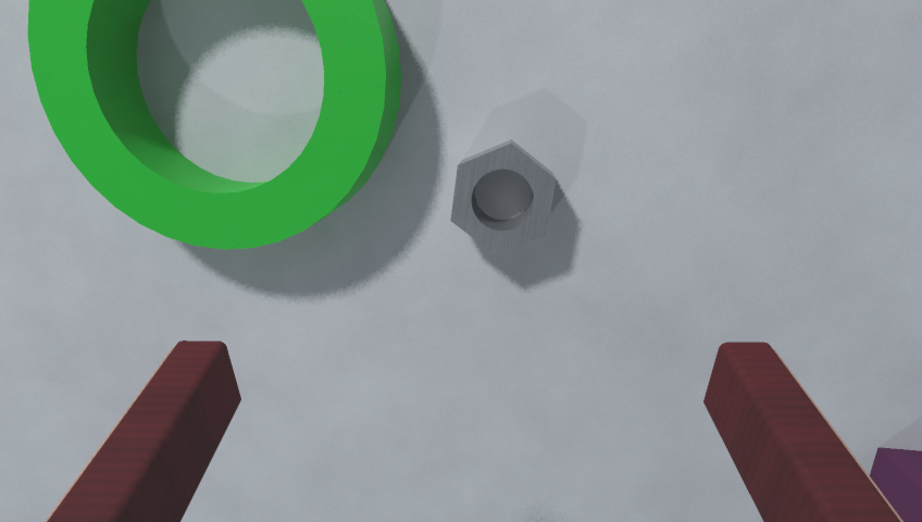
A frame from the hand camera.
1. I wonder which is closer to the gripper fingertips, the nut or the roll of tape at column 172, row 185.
That would be the nut.
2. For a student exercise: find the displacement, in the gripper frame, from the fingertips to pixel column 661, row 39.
61mm right, 38mm up and 116mm forward, gripper frame.
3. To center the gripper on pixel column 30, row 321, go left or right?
Left.
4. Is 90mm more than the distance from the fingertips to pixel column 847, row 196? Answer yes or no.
no
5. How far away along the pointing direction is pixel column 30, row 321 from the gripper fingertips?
109mm in the pointing direction.
